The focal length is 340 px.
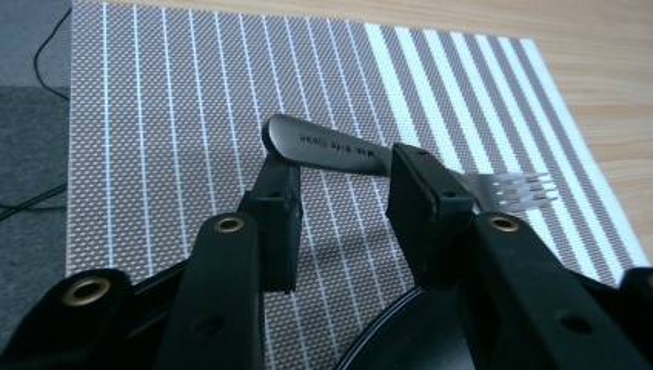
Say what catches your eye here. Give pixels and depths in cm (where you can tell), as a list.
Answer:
- steel fork (331, 145)
- striped placemat (168, 116): 15.0 cm

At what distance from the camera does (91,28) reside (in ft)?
0.504

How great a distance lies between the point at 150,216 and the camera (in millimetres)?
132

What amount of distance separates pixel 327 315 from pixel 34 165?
850mm

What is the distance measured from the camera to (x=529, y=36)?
0.266 m

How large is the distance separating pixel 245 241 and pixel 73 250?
0.092m

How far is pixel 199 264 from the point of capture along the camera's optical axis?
0.206ft

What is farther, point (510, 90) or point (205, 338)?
point (510, 90)

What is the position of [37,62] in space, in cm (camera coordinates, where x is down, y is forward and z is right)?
(-29.2, 78.8, -68.6)

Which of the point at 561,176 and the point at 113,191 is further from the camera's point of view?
the point at 561,176

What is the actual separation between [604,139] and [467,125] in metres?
0.126

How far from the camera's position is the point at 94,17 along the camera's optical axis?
15.6 centimetres

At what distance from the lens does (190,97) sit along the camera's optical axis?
15.6 cm

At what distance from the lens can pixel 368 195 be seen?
0.542 ft

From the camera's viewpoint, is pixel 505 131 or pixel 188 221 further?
pixel 505 131

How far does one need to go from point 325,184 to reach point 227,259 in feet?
0.326

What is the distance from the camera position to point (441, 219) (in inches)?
3.18

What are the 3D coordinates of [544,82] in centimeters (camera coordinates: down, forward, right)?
(-7.7, 24.8, 16.3)
